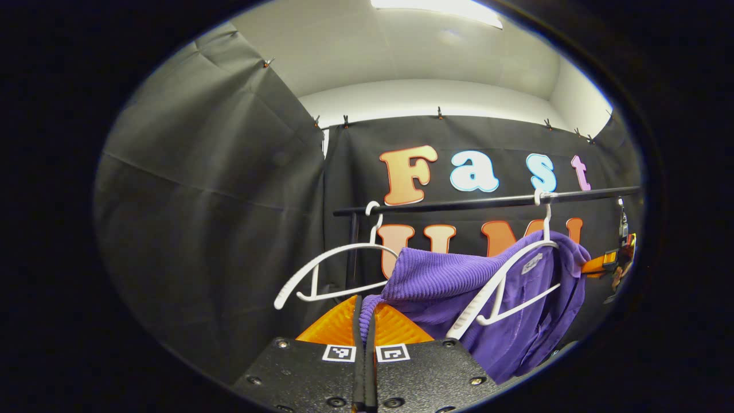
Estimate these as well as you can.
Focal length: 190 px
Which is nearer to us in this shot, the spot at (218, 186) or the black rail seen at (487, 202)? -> black rail seen at (487, 202)
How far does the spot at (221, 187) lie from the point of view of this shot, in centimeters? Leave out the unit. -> 35.2
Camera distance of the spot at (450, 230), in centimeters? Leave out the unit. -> 65.3
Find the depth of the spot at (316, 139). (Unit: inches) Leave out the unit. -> 38.1
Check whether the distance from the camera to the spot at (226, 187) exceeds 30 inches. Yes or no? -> no
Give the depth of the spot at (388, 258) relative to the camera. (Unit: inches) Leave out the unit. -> 29.4
